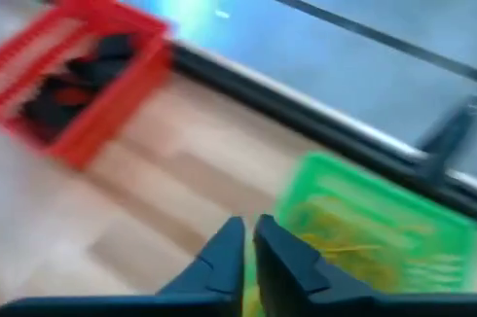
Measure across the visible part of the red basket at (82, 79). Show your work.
Real size ≈ 11.6 cm
Opposite edges: (26, 28), (127, 120)
Size in pixels = √((127 − 26)² + (120 − 28)²) = 137 px
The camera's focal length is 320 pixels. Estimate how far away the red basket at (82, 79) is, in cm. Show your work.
Depth = focal length × real size / size in pixels = 320 × 11.6 / 137 = 27.1 cm
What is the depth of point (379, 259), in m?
0.23
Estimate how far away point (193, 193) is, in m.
0.26
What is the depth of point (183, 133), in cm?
28.6
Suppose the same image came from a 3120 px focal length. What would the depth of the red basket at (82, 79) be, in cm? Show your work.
Depth = focal length × real size / size in pixels = 3120 × 11.6 / 137 = 264.2 cm
